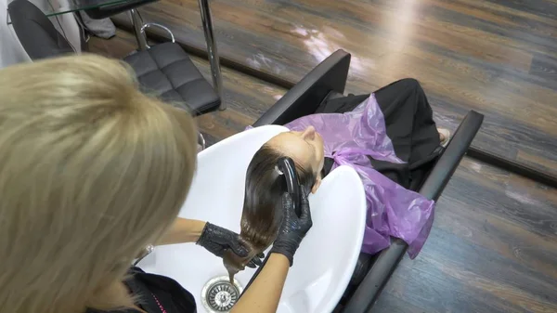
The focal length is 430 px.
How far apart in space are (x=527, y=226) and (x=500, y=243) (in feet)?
0.53

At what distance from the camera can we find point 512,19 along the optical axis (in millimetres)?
2594

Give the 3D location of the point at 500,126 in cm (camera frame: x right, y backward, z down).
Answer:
(107, -207, -14)

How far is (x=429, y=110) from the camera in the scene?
5.37ft

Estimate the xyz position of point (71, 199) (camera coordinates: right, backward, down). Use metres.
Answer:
(-0.20, -0.42, 0.04)

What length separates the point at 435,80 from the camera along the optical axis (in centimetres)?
230

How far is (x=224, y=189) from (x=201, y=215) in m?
0.09

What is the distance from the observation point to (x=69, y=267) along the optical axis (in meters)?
0.46

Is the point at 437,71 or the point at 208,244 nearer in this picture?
the point at 208,244

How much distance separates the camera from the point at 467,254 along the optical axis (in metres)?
1.72

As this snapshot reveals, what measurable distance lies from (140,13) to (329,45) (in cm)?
116

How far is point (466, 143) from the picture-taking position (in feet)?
4.53

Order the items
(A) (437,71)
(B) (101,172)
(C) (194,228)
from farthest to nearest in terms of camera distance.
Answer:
(A) (437,71), (C) (194,228), (B) (101,172)

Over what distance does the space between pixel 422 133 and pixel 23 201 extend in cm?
143

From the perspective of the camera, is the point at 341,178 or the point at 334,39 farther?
the point at 334,39

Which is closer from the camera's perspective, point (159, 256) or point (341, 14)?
point (159, 256)

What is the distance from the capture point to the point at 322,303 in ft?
3.18

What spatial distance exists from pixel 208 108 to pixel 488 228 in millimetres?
1251

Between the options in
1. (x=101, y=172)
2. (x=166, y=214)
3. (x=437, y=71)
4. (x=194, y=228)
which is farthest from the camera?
(x=437, y=71)

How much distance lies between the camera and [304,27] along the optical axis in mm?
2582

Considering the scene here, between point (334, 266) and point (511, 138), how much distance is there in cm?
142

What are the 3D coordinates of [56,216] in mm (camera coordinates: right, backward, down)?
(-219, -423, 59)

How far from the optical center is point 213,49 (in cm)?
194
